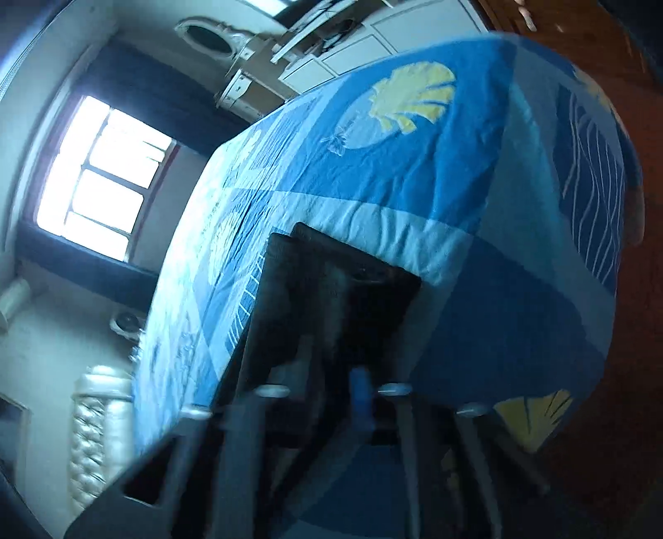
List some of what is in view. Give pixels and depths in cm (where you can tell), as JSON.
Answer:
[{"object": "padded headboard", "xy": [95, 435]}, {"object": "bedspread", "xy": [456, 186], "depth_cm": 11.8}, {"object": "pants", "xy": [331, 290]}]

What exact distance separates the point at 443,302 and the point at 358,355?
1.82 inches

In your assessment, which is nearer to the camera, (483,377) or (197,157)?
(483,377)

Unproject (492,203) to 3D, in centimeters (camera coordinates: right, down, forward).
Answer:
(7.4, -3.5, 10.1)

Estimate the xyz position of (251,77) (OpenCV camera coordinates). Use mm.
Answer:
(-664, -1574, 1466)

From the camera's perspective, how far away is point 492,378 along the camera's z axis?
0.262 ft

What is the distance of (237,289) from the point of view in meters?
0.264

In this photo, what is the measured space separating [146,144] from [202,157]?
0.824m

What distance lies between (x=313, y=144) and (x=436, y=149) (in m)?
0.163

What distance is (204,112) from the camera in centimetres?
218.3

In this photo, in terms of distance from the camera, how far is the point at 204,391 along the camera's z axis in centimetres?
26.4

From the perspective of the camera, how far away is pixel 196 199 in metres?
0.975

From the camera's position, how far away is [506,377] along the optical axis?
0.076 meters

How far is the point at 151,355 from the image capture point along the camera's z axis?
0.874m

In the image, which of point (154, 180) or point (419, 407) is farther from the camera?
point (154, 180)

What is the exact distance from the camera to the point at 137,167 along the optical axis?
218.0 cm

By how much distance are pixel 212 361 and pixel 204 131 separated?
2.996m

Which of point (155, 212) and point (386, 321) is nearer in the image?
point (386, 321)
